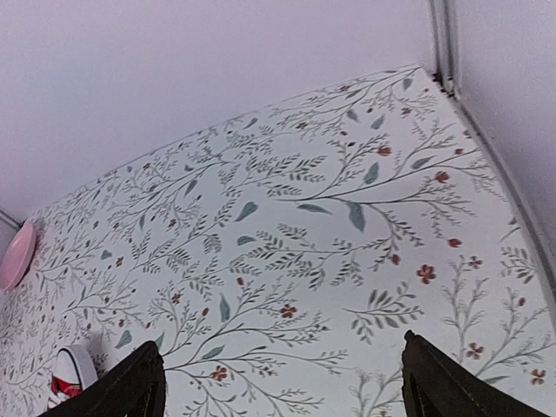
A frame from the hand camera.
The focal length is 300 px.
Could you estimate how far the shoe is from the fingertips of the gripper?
33.0 cm

